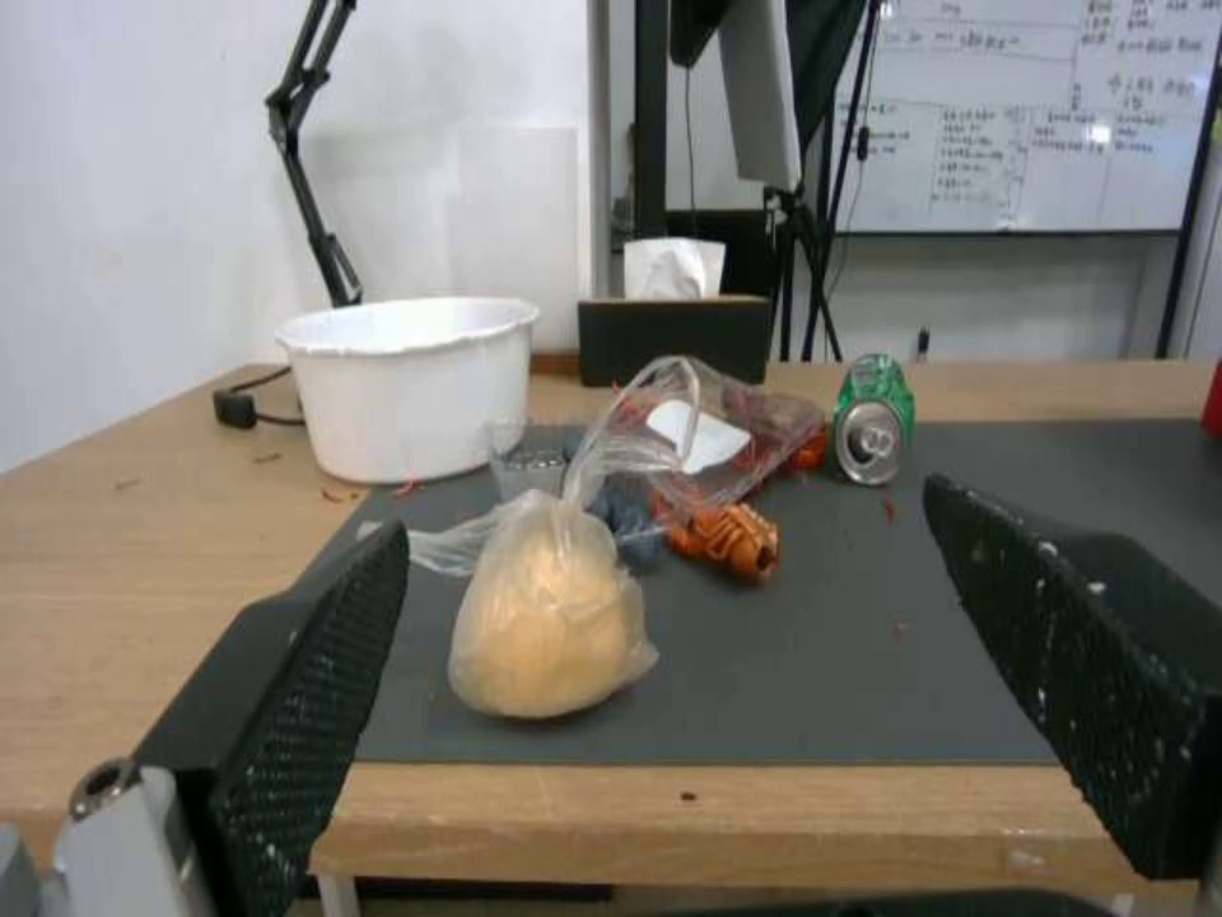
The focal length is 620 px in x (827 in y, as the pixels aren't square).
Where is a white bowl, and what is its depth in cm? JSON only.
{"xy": [405, 380], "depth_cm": 47.4}
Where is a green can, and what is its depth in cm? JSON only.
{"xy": [876, 409], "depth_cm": 48.4}
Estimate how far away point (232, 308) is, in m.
0.864
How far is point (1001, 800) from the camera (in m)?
0.240
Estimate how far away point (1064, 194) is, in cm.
240.8
